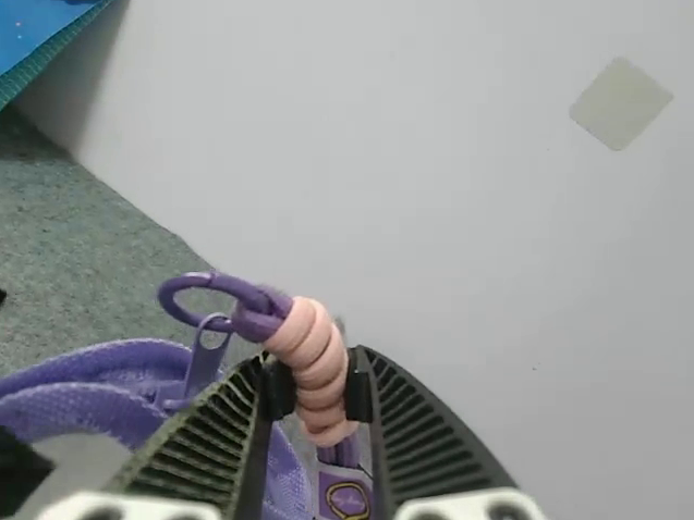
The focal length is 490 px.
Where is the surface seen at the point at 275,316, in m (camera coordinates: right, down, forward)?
(-0.015, 0.012, 0.103)

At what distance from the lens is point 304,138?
0.50 m

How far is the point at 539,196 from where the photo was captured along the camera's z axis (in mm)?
439

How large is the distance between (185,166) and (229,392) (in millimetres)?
501

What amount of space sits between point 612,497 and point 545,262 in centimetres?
24.1

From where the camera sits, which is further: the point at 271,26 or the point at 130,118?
the point at 130,118

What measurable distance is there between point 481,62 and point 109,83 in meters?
0.41

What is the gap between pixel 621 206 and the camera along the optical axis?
16.51 inches

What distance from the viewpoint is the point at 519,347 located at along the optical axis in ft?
1.55

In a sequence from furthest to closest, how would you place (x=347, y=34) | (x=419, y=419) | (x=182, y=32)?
(x=182, y=32) > (x=347, y=34) > (x=419, y=419)

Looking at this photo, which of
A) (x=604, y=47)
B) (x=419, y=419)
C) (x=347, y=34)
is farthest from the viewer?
(x=347, y=34)

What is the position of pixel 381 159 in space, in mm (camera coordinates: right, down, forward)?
(34, -99, 480)

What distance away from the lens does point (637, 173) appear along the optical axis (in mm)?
411

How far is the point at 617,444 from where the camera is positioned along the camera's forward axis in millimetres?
458

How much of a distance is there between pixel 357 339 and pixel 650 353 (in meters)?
0.28

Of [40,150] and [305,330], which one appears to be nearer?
[305,330]

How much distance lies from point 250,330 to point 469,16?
16.45 inches

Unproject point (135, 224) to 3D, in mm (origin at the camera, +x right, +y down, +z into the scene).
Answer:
(-238, -40, 560)

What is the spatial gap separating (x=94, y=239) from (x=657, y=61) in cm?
53.7

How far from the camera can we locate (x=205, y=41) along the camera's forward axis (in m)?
0.52

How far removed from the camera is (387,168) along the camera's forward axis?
0.48 meters

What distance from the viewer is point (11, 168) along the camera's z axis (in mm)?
533

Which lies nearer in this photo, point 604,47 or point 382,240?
point 604,47
